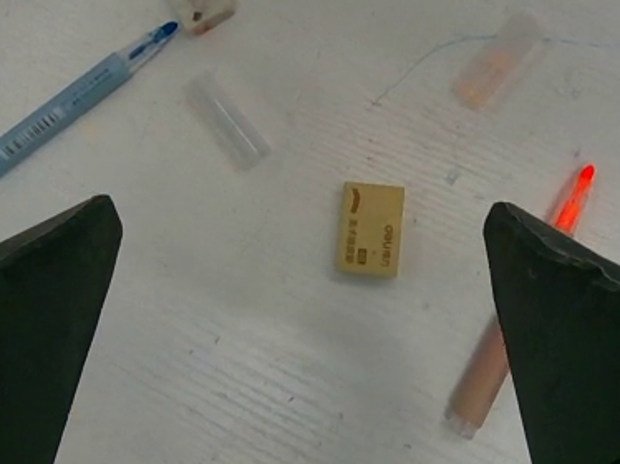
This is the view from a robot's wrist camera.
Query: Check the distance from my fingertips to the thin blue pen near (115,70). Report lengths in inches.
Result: Estimated at 5.2 in.
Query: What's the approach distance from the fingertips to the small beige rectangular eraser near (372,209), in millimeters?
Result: Roughly 47 mm ahead of the tips.
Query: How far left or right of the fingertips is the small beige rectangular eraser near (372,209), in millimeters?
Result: For the small beige rectangular eraser near (372,209): 22 mm to the right.
